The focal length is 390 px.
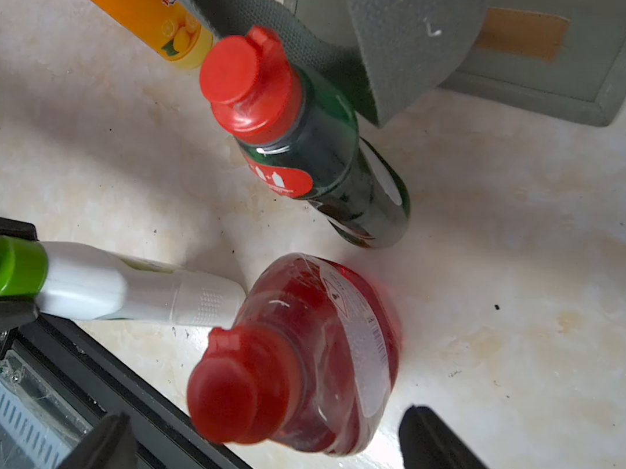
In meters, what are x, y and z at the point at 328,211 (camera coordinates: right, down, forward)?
(0.006, -0.010, 0.183)

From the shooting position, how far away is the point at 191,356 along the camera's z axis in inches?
13.45

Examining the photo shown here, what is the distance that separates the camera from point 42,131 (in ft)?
1.43

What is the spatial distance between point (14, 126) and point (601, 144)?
0.60m

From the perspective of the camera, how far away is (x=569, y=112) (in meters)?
0.27

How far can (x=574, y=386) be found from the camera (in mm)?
261

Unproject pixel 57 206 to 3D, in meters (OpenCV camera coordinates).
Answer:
(-0.294, -0.030, 0.415)

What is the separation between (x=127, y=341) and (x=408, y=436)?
343 millimetres

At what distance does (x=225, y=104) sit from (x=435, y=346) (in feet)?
0.75

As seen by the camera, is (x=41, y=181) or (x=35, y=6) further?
(x=35, y=6)

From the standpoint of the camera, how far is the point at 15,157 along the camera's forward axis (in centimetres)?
44.7

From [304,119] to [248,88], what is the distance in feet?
0.09

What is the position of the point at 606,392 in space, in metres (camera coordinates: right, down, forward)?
(0.169, 0.085, 0.256)

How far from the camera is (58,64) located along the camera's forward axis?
43.9 centimetres

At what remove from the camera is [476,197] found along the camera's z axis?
28.6 centimetres

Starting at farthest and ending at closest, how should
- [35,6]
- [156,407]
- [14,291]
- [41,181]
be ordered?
[35,6] → [41,181] → [156,407] → [14,291]

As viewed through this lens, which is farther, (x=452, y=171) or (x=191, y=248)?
(x=191, y=248)

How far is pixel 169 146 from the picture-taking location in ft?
1.22

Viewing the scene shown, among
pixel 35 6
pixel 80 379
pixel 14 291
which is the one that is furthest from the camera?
pixel 35 6

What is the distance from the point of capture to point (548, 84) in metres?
0.27

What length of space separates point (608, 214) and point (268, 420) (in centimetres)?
25.3

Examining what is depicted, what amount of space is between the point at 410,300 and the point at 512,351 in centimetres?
6.7
